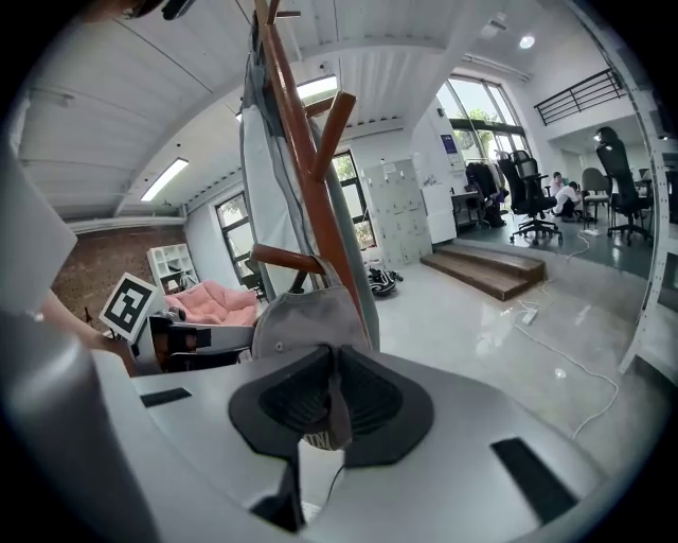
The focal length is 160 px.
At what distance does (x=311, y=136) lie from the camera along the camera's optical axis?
0.169m

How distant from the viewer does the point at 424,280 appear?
2.036 metres

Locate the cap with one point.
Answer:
(303, 317)

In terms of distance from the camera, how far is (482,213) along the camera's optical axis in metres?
2.570

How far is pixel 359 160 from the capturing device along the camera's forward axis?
9.274 ft

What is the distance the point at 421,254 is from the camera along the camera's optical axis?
2752 mm

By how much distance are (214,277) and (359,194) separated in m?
4.058

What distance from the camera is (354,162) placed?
2.886 m

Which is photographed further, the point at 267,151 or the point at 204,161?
the point at 204,161

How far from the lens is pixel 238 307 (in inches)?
57.73

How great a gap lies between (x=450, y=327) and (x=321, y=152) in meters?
1.441

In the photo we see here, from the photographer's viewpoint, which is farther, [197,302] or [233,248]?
[233,248]

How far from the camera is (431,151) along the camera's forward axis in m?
2.559

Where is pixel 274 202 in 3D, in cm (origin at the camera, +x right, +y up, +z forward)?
(-8.9, 9.6, 20.7)

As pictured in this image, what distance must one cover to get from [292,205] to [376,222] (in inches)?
105.97

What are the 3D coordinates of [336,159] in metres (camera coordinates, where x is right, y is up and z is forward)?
(-0.034, 2.371, 3.050)

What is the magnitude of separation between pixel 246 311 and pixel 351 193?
298.1 centimetres

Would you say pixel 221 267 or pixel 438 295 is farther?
pixel 221 267
